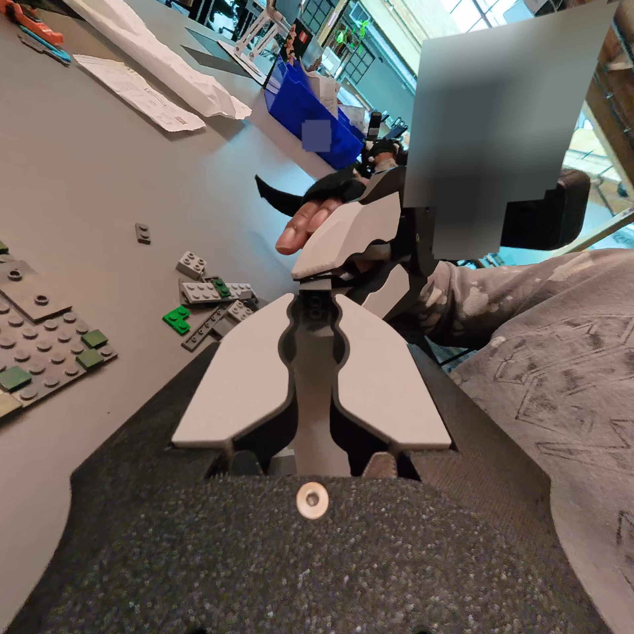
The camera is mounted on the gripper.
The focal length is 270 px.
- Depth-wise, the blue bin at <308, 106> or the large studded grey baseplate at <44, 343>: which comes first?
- The large studded grey baseplate.
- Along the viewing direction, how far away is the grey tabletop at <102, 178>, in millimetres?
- 203 millimetres.
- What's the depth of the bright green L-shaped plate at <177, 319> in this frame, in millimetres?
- 173 millimetres.
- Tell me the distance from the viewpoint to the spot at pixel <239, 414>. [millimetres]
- 69 millimetres.
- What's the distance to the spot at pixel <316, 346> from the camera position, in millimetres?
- 256 millimetres.
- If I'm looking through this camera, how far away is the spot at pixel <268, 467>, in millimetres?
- 145 millimetres.
